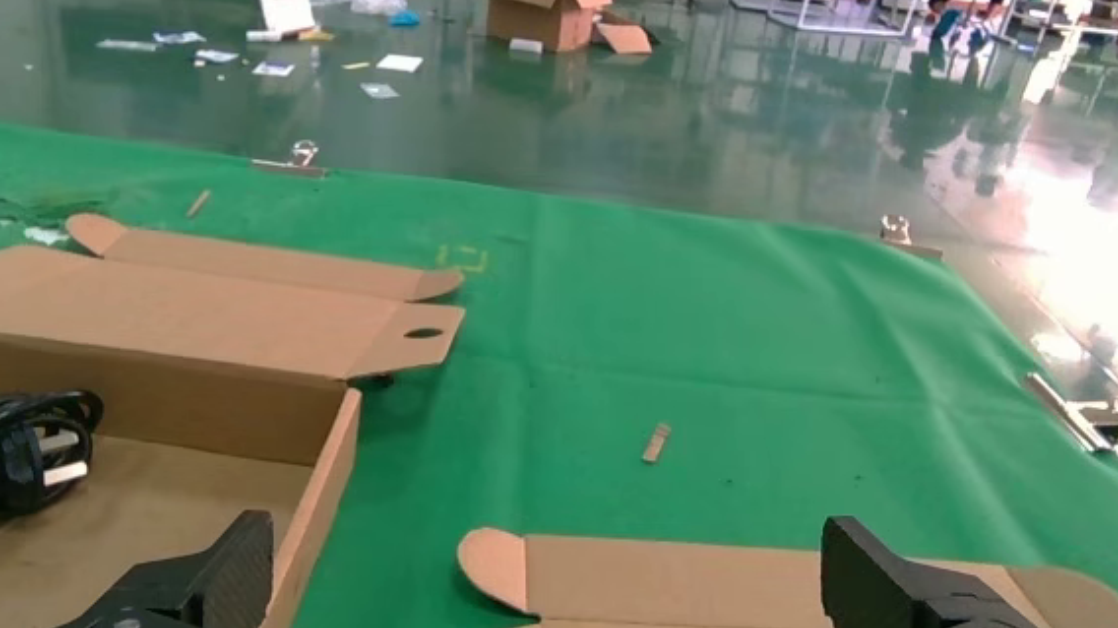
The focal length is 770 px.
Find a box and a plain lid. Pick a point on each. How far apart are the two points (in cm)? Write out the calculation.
Box: at (548, 10), depth ≈ 398.1 cm
Plain lid: at (140, 247), depth ≈ 58.6 cm
Difference in the image plane ≈ 115.0 cm
Depth difference = 398.1 - 58.6 = 339.5 cm
Distance = √(difference in the image plane² + depth difference²) = √(115.0² + 339.5²) = 358.4 cm
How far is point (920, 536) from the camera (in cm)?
39.6
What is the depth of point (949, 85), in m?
4.225
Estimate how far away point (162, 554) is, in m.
0.346
